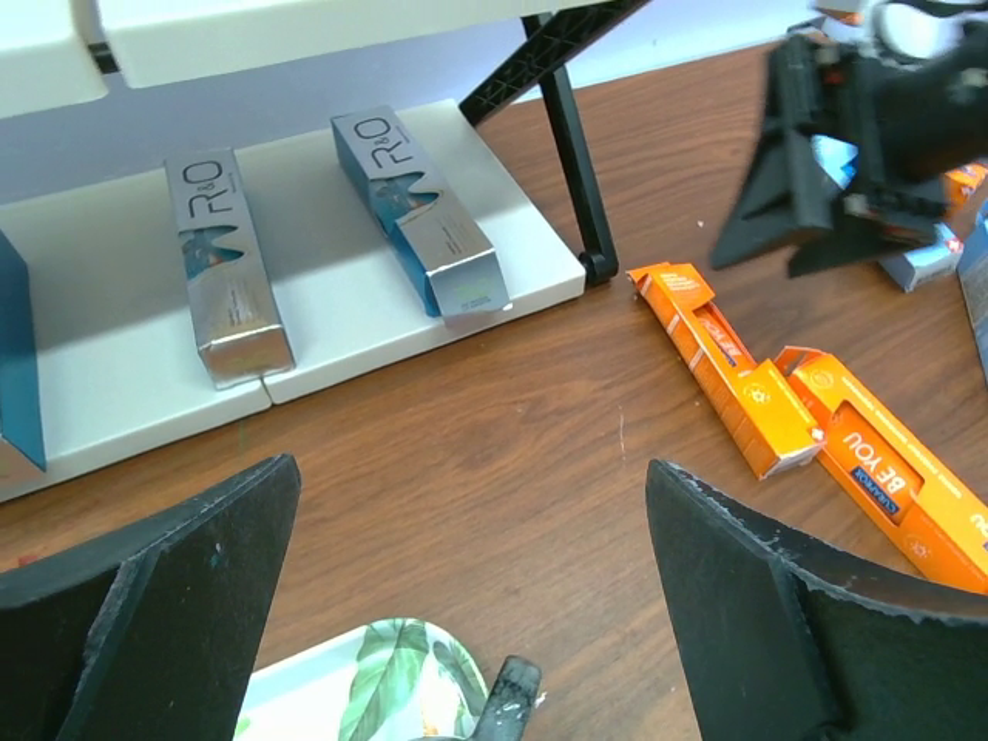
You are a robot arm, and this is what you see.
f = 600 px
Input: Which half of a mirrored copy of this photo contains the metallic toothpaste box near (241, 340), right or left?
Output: right
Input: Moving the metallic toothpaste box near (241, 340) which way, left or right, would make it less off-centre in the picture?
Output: right
